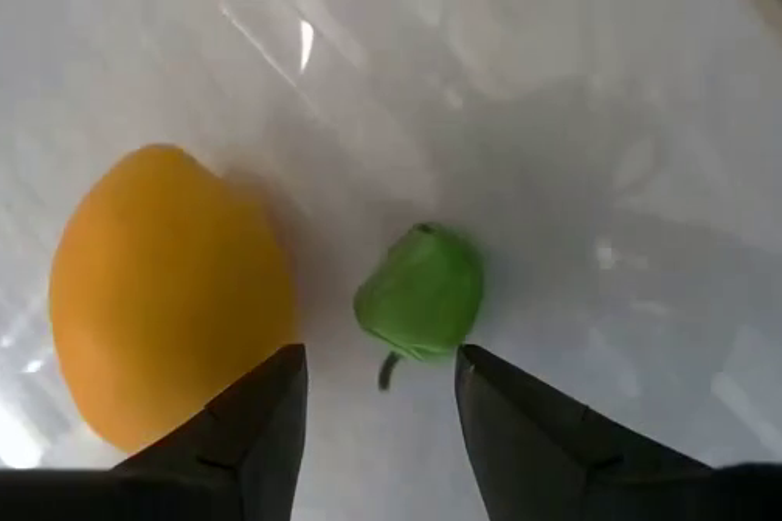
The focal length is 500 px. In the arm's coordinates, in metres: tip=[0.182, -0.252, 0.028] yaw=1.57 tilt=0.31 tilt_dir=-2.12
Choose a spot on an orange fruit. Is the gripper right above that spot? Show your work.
Orange fruit: at (168, 295)
Going straight down, the gripper lands at: (399, 349)
Gap right in the picture: about -0.047 m
Gap up in the picture: about 0.017 m
Picture right, in the arm's axes = (cos(yaw), sin(yaw)) = (cos(1.57), sin(1.57)) = (0.001, 1.000)
Picture up, in the arm's axes = (-sin(yaw), cos(yaw)) = (-1.000, 0.001)
Move = gap right * picture right + gap up * picture up = -0.047 * (0.001, 1.000) + 0.017 * (-1.000, 0.001) = (-0.017, -0.047) m
Target = tip + move = (0.182, -0.252) + (-0.017, -0.047) = (0.165, -0.299) m
Distance to move = sqrt((-0.017)^2 + (-0.047)^2) = 0.050 m
Lined up (within 0.02 m)? 0.050 >= 0.02, so no
